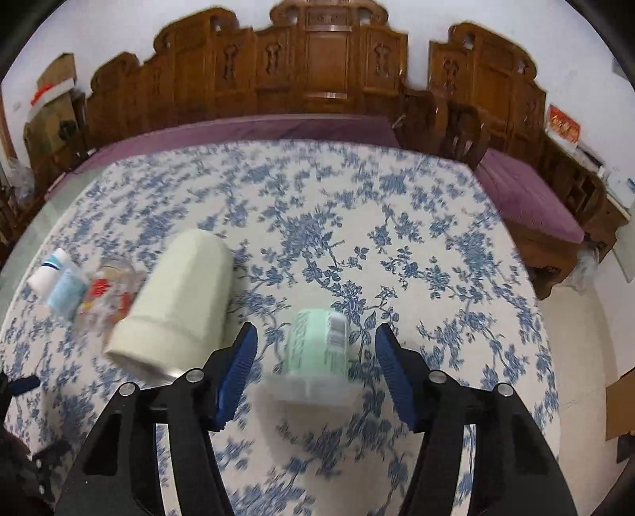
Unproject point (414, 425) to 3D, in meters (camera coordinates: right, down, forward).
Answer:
(0.031, 0.049, 0.060)

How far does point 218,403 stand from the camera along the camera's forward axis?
0.216 ft

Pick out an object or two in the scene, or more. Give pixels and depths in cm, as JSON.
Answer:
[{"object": "pale green cup", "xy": [321, 357], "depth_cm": 15.1}]

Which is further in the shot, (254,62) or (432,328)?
(254,62)

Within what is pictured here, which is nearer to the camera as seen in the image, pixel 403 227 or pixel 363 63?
pixel 403 227

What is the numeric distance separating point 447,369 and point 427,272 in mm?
113

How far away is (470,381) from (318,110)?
1104 mm

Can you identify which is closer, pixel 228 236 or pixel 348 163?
pixel 228 236

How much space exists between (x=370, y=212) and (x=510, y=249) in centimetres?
22.9

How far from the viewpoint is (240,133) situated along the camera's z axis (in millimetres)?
813

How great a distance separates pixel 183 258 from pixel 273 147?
37.0cm

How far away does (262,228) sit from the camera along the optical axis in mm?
300

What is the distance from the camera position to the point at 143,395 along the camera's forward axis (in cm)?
6.2

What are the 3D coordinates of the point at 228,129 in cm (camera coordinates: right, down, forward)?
(-36.5, -57.2, 85.2)

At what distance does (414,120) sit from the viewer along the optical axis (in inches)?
23.95

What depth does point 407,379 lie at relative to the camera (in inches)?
2.97

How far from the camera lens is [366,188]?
1.179 feet

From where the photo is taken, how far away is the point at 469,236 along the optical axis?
298 mm
